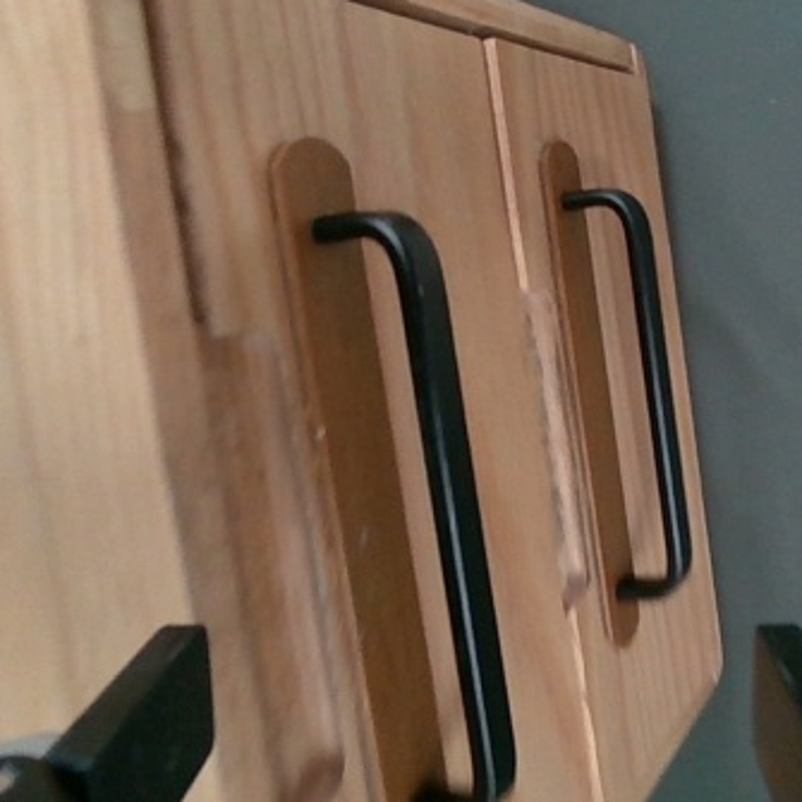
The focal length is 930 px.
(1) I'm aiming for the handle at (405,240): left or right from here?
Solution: left
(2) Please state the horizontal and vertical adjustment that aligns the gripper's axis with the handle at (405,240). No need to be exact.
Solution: left: 21 mm, then up: 64 mm
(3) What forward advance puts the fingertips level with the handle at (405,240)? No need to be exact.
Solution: 81 mm
